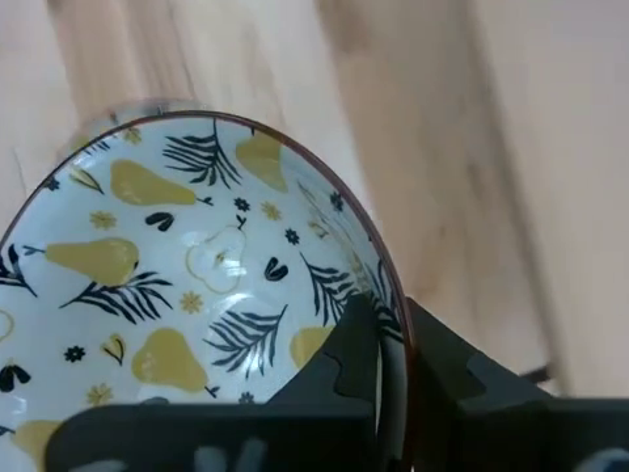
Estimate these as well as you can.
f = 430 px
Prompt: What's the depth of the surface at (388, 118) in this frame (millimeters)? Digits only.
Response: 303

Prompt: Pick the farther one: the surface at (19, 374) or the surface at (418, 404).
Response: surface at (19, 374)

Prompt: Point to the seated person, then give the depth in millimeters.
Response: not in frame

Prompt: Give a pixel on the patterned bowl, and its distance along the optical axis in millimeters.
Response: (184, 282), 146 mm

